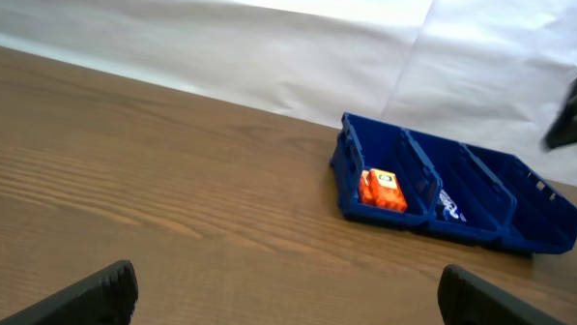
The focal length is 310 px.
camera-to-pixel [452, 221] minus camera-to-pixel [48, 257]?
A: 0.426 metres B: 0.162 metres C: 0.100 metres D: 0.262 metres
B
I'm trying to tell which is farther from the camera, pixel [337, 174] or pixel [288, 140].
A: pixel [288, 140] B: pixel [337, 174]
A
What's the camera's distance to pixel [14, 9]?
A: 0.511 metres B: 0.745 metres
A
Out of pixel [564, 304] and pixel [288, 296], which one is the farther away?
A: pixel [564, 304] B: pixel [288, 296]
A
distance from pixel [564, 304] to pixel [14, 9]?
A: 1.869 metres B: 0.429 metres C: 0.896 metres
C
